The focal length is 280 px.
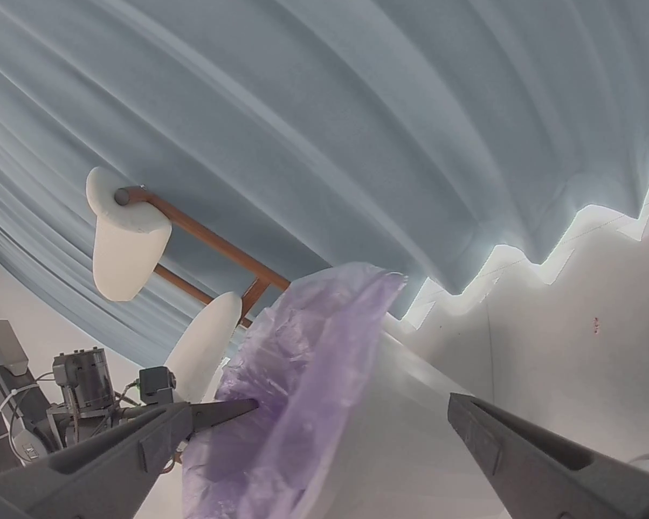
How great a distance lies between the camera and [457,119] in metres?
0.374

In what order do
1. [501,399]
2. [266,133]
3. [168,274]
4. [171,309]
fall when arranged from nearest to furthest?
[501,399]
[266,133]
[168,274]
[171,309]

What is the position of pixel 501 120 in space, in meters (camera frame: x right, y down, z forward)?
(0.283, -0.225, 0.377)

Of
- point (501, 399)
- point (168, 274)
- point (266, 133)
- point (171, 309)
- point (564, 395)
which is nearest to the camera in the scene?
point (564, 395)

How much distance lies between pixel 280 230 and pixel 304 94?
36.8 cm

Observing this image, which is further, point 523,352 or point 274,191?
point 274,191

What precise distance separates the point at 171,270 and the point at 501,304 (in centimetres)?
90.1

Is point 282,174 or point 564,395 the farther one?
point 282,174

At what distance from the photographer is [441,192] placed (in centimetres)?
56.0

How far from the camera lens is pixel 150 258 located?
0.640m

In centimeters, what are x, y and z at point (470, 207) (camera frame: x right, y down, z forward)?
(32.8, -11.8, 58.3)

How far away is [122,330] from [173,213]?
64.84 inches

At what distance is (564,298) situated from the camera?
0.460 m

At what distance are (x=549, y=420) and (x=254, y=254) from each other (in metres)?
0.754

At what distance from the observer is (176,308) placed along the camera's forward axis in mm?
1092

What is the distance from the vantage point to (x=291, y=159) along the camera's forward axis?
60.8 cm

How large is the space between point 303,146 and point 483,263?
20.42 inches

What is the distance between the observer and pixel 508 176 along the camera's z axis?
416 mm

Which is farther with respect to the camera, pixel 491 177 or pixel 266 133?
pixel 266 133

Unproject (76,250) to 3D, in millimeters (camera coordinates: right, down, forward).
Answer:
(-1043, -47, 932)

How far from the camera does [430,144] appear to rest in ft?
1.638

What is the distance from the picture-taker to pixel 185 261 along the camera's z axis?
0.770m

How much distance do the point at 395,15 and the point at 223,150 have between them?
0.423 metres
